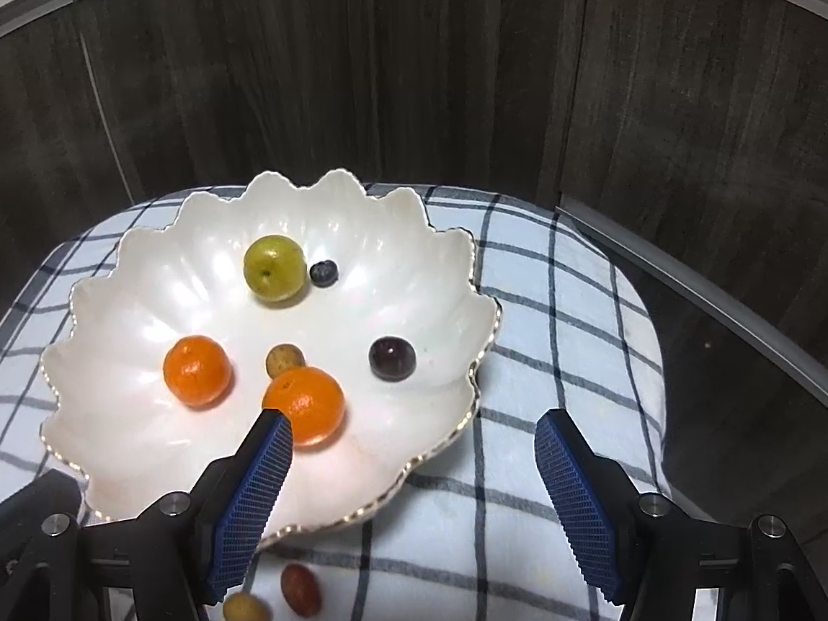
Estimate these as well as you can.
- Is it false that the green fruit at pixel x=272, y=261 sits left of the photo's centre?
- no
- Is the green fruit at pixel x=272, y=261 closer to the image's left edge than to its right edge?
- yes
